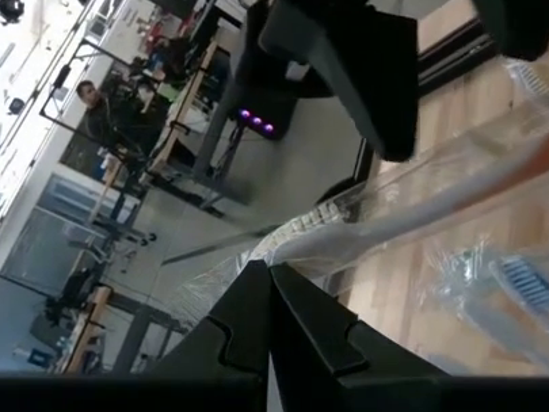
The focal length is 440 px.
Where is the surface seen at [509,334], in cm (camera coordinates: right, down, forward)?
(11.8, 6.5, 23.4)

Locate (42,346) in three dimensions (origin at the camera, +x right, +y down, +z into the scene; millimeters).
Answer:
(-1780, 1078, 3174)

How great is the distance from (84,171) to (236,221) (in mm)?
1362

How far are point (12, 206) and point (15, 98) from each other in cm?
90.9

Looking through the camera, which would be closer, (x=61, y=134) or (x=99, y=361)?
(x=99, y=361)

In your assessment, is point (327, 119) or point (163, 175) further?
point (163, 175)

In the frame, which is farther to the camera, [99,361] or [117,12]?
[117,12]

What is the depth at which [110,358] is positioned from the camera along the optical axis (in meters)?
3.108

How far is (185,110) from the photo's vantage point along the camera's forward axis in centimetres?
353.0

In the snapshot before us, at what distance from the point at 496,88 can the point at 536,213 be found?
190mm

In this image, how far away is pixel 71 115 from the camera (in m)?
3.551

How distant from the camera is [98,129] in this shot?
3554 mm

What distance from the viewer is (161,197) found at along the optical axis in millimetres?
3799

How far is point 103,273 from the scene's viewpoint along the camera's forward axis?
354.4 centimetres

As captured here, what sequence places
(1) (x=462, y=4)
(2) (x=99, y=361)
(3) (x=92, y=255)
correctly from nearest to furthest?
(1) (x=462, y=4)
(2) (x=99, y=361)
(3) (x=92, y=255)

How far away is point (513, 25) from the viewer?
107mm

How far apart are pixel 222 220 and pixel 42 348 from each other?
180.6 centimetres

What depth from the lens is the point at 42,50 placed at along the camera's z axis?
11.493ft

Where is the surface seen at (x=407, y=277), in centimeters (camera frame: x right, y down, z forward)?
(15.7, 8.6, 54.6)

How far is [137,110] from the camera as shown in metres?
3.618

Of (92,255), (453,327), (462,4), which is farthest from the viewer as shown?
(92,255)

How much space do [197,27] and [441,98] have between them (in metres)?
3.434

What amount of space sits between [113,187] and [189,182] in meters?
0.655
